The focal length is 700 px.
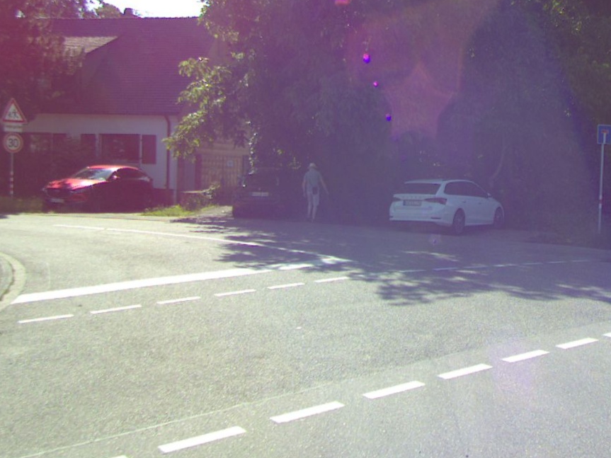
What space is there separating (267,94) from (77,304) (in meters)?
14.1

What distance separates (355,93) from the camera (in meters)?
17.6

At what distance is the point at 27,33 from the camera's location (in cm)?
2804

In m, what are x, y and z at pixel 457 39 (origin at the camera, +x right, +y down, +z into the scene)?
(4.40, -5.28, 19.74)

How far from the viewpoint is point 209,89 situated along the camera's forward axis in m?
21.2

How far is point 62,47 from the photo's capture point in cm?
3212

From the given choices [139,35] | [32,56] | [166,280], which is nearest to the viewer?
[166,280]

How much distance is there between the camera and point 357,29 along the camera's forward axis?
19.0m

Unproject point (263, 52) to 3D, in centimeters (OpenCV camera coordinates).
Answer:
(-125, -521, 2158)

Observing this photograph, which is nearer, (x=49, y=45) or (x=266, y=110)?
(x=266, y=110)

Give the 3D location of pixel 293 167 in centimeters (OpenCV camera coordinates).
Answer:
(-42, -249, 2957)

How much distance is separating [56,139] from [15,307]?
24.4 m

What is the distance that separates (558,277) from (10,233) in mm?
11480

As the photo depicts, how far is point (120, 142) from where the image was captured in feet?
101

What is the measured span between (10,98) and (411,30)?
15.9 m

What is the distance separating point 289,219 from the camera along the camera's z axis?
21226 mm

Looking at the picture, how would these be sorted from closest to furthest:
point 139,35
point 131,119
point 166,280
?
1. point 166,280
2. point 131,119
3. point 139,35

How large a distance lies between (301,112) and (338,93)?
1885mm

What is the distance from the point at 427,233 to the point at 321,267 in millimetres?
7233

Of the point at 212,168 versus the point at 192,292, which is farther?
the point at 212,168

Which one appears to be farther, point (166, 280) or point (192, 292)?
point (166, 280)

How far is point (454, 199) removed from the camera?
699 inches

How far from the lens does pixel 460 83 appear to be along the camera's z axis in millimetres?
19807
